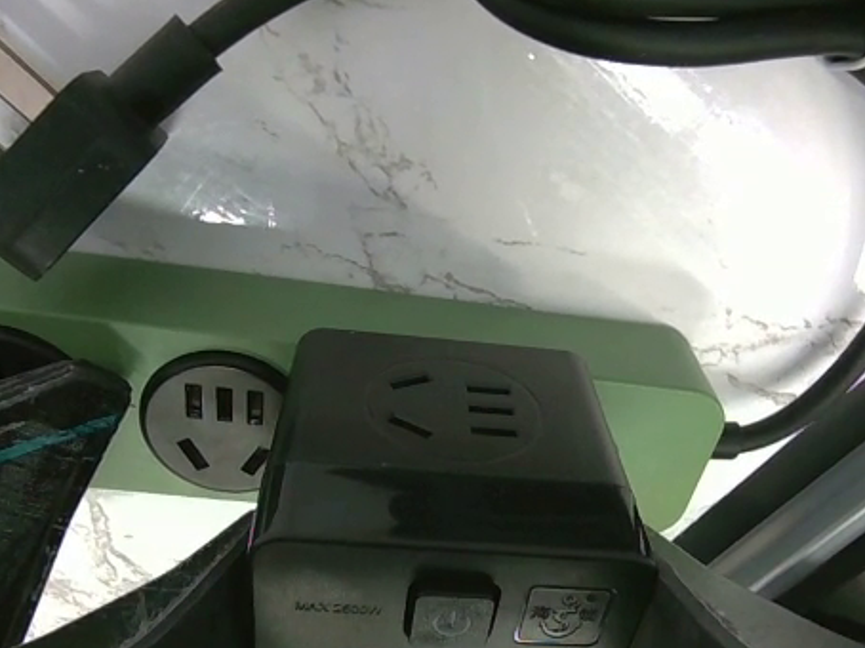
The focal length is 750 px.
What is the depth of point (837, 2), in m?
0.13
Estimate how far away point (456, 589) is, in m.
0.11
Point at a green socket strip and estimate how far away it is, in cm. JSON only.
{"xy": [124, 315], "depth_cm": 14.8}
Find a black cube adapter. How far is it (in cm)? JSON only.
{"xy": [456, 574], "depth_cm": 10.8}
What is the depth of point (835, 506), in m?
0.23
